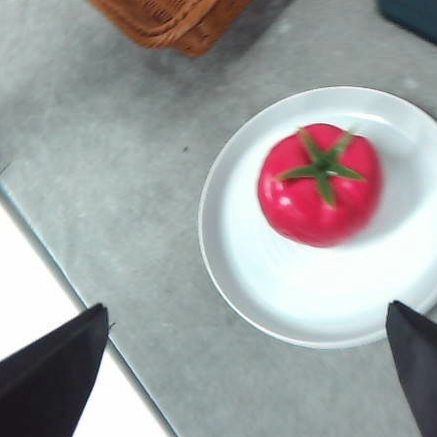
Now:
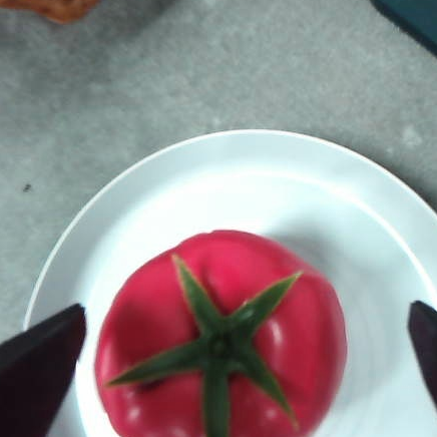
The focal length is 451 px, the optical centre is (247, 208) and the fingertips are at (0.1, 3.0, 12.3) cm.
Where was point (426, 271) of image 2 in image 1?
[426, 150]
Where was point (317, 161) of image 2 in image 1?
[357, 101]
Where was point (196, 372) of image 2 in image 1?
[312, 177]
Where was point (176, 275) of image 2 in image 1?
[299, 137]
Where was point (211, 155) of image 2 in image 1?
[297, 107]
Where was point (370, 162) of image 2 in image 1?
[390, 95]
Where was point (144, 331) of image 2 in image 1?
[285, 162]
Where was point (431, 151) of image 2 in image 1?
[422, 89]
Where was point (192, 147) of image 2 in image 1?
[286, 103]
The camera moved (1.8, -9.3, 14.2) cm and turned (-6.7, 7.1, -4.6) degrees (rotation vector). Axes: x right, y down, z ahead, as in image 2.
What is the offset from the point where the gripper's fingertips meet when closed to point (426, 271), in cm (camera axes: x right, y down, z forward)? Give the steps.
In image 1: (426, 150)
Lens distortion: small
With the camera's turn undone = (426, 150) rotated by (6.7, -7.1, 4.6) degrees = (373, 111)
Shift in y = 111 - 271 = -160 px
Pixels from centre = 111 - 208 = -97 px
Depth = (focal length · move down - pixels from centre · move ahead) / shift = (451 · (-9.3) - (-97) · 14.2) / (-160) = (-4194.3 - (-1377.4)) / (-160) = -2816.9 / (-160) = 17.6 cm
Right of the camera = (x - centre x) · depth / focal length = (426 - 247) · 17.6 / 451 = 7.0 cm
Down from the camera = (y - centre y) · depth / focal length = (271 - 208) · 17.6 / 451 = 2.5 cm
From the fingertips = (right, down, depth) - fingertips = (7.0, 2.5, 17.6) - (0.1, 3.0, 12.3) = (6.9, -0.5, 5.3) cm
Between the fingers? no
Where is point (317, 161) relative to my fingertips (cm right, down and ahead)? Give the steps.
In image 1: (357, 101)
Lens distortion: small
With the camera's turn undone = (357, 101) rotated by (6.7, -7.1, 4.6) degrees = (312, 54)
Shift in y = 54 - 161 = -107 px
Pixels from centre = 54 - 208 = -154 px
Depth = (focal length · move down - pixels from centre · move ahead) / shift = (451 · (-9.3) - (-154) · 14.2) / (-107) = (-4194.3 - (-2186.8)) / (-107) = -2007.5 / (-107) = 18.8 cm
Right of the camera = (x - centre x) · depth / focal length = (317 - 247) · 18.8 / 451 = 2.9 cm
Down from the camera = (y - centre y) · depth / focal length = (161 - 208) · 18.8 / 451 = -2.0 cm
From the fingertips = (right, down, depth) - fingertips = (2.9, -2.0, 18.8) - (0.1, 3.0, 12.3) = (2.8, -5.0, 6.5) cm
Between the fingers? no
